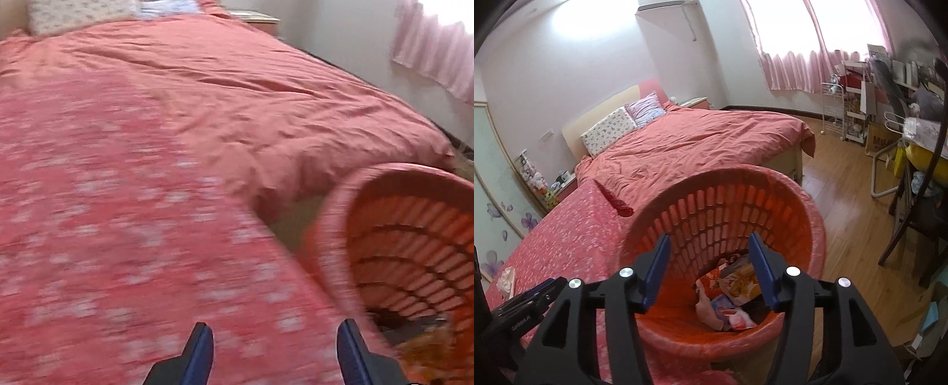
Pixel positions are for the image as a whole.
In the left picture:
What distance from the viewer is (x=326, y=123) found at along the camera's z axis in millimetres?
894

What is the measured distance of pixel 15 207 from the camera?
20.8cm

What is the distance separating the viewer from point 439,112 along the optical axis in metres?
2.143

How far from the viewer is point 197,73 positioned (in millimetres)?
1166

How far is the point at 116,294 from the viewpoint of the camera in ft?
0.541

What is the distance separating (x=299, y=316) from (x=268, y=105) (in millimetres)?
856

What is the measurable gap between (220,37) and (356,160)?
1.131 metres

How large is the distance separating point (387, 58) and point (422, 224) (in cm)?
252.4

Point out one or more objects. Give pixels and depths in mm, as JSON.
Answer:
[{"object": "floral red cover", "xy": [30, 245], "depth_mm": 183}]

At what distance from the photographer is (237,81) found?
1.124 meters

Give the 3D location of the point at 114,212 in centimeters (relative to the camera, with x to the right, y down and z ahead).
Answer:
(-8.1, 1.1, 21.2)

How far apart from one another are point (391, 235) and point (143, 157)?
11.01 inches

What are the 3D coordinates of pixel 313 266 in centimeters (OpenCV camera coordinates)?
(5.1, 5.0, 22.1)

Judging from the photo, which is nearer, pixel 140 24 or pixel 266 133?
pixel 266 133

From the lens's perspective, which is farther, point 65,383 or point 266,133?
point 266,133

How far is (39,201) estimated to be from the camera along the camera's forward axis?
0.215 m

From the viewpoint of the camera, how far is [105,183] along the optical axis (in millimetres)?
235

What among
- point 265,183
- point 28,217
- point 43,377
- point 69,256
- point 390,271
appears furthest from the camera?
point 265,183
